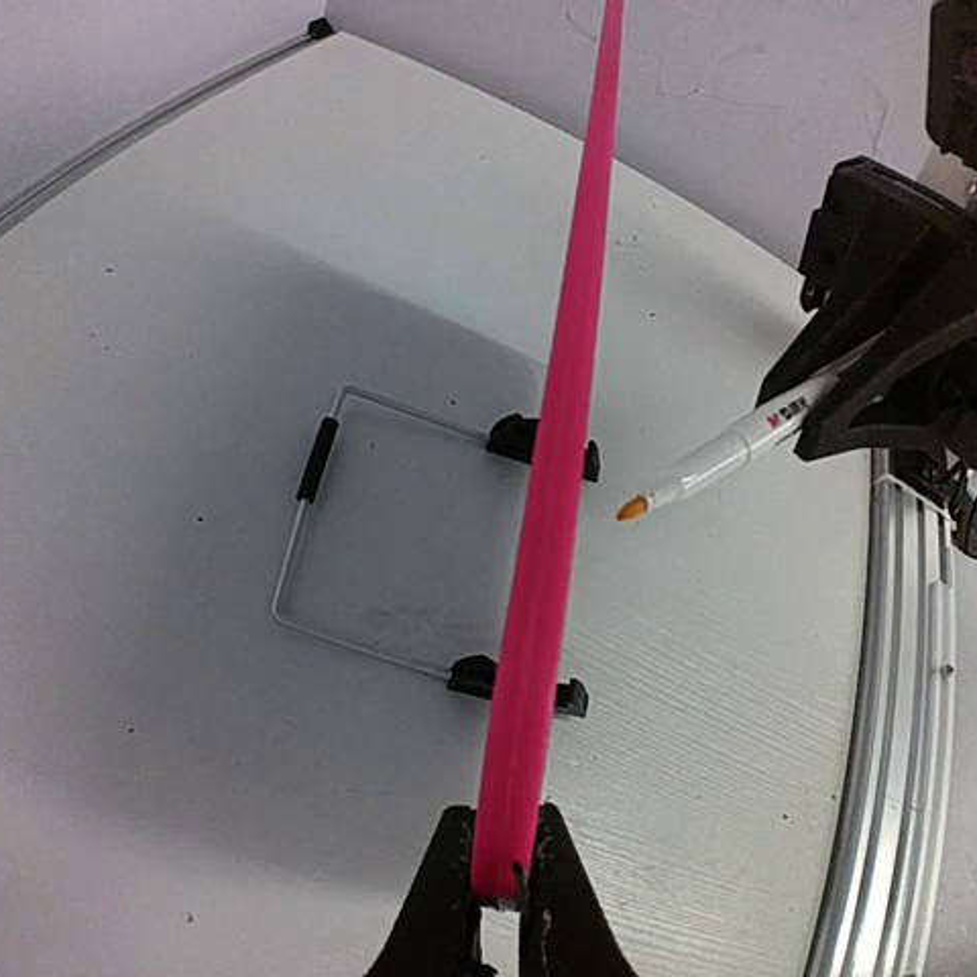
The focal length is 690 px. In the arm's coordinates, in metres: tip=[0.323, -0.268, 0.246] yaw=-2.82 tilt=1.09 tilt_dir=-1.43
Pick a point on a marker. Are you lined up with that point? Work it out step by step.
Marker: pixel (754, 436)
Spot straight below the gripper: (345, 872)
Gap right in the image ~ 0.058 m
Gap up in the image ~ 0.084 m
Image right, in the arm's axes = (cos(yaw), sin(yaw)) = (cos(-2.82), sin(-2.82)) = (-0.949, -0.316)
Image up, in the arm's axes = (-sin(yaw), cos(yaw)) = (0.316, -0.949)
Move = gap right * image right + gap up * image up = 0.058 * (-0.949, -0.316) + 0.084 * (0.316, -0.949) = (-0.028, -0.098) m
Target = tip + move = (0.323, -0.268) + (-0.028, -0.098) = (0.295, -0.366) m
Length of the move = sqrt((-0.028)**2 + (-0.098)**2) = 0.102 m
Lined up (within 0.02 m)? 0.102 >= 0.02, so no
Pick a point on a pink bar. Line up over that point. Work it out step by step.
Pink bar: pixel (550, 530)
Spot straight below the gripper: (345, 872)
Gap right in the image ~ -0.007 m, ignoring height (the point only appears right of the landing spot because of the viewpoint)
Gap up in the image ~ 0.029 m
Image right, in the arm's axes = (cos(yaw), sin(yaw)) = (cos(-2.82), sin(-2.82)) = (-0.949, -0.316)
Image up, in the arm's axes = (-sin(yaw), cos(yaw)) = (0.316, -0.949)
Move = gap right * image right + gap up * image up = -0.007 * (-0.949, -0.316) + 0.029 * (0.316, -0.949) = (0.016, -0.025) m
Target = tip + move = (0.323, -0.268) + (0.016, -0.025) = (0.339, -0.293) m
Length of the move = sqrt(0.016**2 + (-0.025)**2) = 0.030 m
Lined up already (within 0.02 m)? 0.030 >= 0.02, so no
